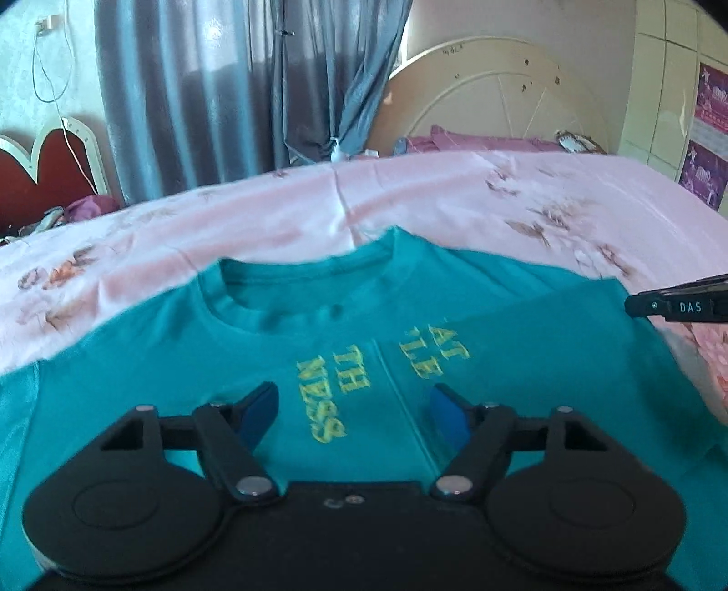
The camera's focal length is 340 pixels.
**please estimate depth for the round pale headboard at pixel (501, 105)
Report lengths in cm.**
142.2 cm, roughly.

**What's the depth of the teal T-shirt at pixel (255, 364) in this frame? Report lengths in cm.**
It's about 19.9 cm away.

